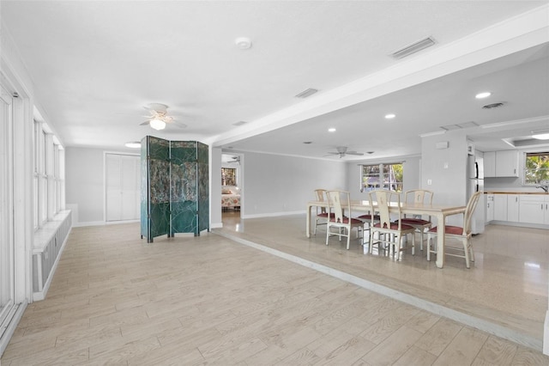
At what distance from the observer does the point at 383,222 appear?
414 cm

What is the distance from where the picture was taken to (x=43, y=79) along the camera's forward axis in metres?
2.97

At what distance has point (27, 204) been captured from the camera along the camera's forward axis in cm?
260

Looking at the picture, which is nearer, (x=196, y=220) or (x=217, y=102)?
(x=217, y=102)

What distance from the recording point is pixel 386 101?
9.75ft

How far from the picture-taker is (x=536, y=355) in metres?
1.83

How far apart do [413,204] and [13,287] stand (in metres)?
5.11

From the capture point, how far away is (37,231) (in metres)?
3.68

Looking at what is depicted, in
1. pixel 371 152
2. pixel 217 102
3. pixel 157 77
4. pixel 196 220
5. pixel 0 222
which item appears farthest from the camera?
pixel 371 152

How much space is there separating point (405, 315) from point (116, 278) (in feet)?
10.7

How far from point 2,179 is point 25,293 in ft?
3.63

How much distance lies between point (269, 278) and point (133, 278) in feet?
5.56

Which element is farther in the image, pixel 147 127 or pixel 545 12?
pixel 147 127

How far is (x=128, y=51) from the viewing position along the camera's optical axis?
2371 millimetres

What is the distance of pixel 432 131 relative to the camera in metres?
5.53

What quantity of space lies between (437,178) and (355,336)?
4.74 m

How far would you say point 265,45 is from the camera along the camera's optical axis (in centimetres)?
229

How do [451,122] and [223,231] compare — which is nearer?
[451,122]

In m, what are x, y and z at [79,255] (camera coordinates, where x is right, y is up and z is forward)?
(-3.21, -1.19, 4.35)

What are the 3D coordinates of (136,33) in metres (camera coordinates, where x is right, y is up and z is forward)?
(-1.10, 1.18, 2.10)

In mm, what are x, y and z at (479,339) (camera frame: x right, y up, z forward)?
(1561, -1195, 2018)

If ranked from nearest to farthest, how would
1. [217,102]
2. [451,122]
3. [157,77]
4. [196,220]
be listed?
1. [157,77]
2. [217,102]
3. [451,122]
4. [196,220]

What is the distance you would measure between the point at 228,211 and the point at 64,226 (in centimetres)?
640
